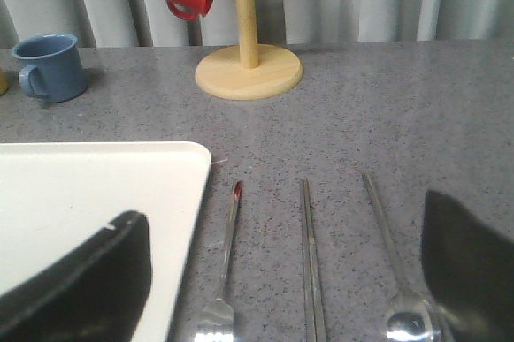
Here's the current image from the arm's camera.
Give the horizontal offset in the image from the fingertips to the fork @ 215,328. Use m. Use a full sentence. The horizontal offset in the image from the tool tip to the fork @ 215,328 is 0.048 m left.
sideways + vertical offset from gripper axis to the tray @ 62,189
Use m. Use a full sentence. The alignment correction needed for the tray @ 62,189 in the end effector's frame is 0.212 m left and 0.138 m down.
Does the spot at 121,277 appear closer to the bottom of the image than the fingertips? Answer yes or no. Yes.
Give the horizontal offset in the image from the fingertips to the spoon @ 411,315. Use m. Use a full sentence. The horizontal offset in the image from the tool tip to the spoon @ 411,315 is 0.086 m right.
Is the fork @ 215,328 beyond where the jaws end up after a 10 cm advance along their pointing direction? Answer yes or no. Yes
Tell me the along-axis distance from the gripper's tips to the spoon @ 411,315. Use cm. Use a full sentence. Along where the gripper points, the separation between its tips and the spoon @ 411,315 is 13.8 cm.
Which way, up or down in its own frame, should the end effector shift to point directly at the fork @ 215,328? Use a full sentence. To aim directly at the fork @ 215,328, the end effector must shift, in its own frame, down.
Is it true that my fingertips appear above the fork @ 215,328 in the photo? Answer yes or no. Yes.
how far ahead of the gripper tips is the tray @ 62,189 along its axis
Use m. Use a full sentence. In the gripper's forward direction, the gap from the tips to the tray @ 62,189 measures 0.268 m.
